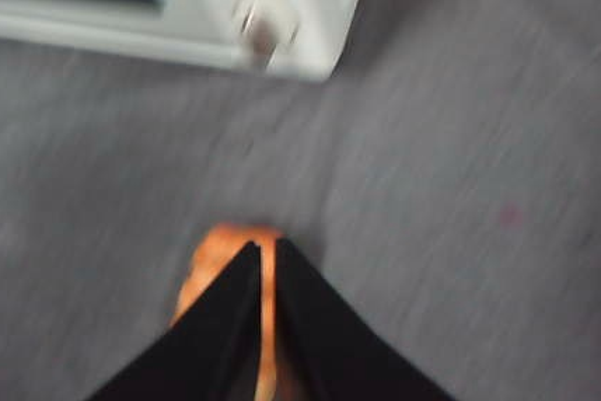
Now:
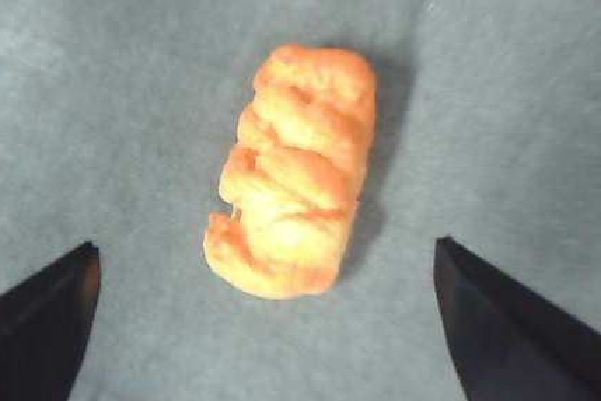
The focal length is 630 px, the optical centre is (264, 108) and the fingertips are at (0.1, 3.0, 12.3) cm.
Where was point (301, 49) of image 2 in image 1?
[233, 227]
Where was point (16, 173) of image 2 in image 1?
out of view
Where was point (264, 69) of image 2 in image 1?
[202, 244]
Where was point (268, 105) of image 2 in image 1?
[205, 275]
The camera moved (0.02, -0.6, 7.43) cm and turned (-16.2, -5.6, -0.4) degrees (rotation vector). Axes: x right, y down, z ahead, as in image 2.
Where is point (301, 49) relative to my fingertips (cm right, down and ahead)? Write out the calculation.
Same point in image 1: (233, 227)
Lens distortion: small
Corrected for the turn = (233, 227) rotated by (16.2, 5.6, 0.4) degrees = (295, 47)
Parallax in x = 295 − 301 = -6 px, too small to triangulate
Depth ≈ 27.6 cm
Right of the camera = (x − centre x) × depth ÷ focal length = (301 − 264) × 27.6 ÷ 630 = 1.6 cm
Down from the camera = (y − centre y) × depth ÷ focal length = (49 − 108) × 27.6 ÷ 630 = -2.6 cm
Offset = (right, down, depth) − fingertips = (1.6, -2.6, 27.6) − (0.1, 3.0, 12.3) = (1.5, -5.6, 15.3) cm
Is that point where the fingertips would close? no
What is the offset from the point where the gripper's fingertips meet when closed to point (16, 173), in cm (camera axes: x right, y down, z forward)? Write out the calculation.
Same point in image 1: out of view, so can't triangulate
Depth ≈ 34.3 cm
Right of the camera = (x − centre x) × depth ÷ focal length = (16 − 264) × 34.3 ÷ 630 = -13.5 cm
Down from the camera = (y − centre y) × depth ÷ focal length = (173 − 108) × 34.3 ÷ 630 = 3.5 cm
Offset = (right, down, depth) − fingertips = (-13.5, 3.5, 34.3) − (0.1, 3.0, 12.3) = (-13.6, 0.5, 22.0) cm
Is that point where the fingertips would close? no
